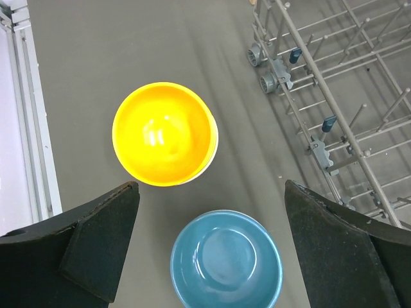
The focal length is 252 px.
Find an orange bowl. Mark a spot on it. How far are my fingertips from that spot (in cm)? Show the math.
Where the fingertips would meet: pixel (210, 186), depth ≈ 14.9 cm
Orange bowl: pixel (164, 134), depth ≈ 29.8 cm
Forward = object depth - fingertip depth = 29.8 - 14.9 = 14.9 cm
Right of the fingertips ≈ -5.4 cm
Down from the fingertips ≈ -4.3 cm
Distance = sqrt(forward^2 + right^2 + down^2) = sqrt(14.9^2 + (-5.4)^2 + (-4.3)^2) = 16.4 cm
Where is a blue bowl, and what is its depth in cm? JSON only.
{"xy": [226, 260], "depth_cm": 29.4}
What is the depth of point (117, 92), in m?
0.396
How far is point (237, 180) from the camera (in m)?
0.350
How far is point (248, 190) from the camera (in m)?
0.346
